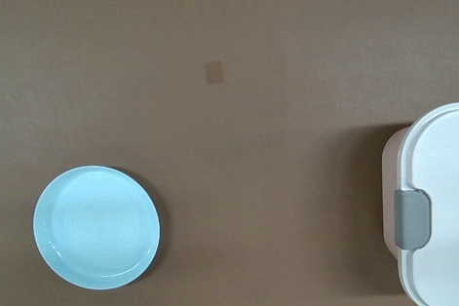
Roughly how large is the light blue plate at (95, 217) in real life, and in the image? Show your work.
True span ≈ 18.9 cm
Opposite edges: (33, 227), (159, 227)
Span in pixels = 159 - 33 = 126 px
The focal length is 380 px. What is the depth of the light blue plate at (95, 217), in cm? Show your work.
Depth = focal length * true span / span in pixels = 380 * 18.9 / 126 = 57.0 cm
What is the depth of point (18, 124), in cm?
54.9
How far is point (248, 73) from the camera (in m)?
0.53
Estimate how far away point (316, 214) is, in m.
0.56
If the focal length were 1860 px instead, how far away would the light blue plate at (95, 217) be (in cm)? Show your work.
Depth = focal length * true span / span in pixels = 1860 * 18.9 / 126 = 279.0 cm
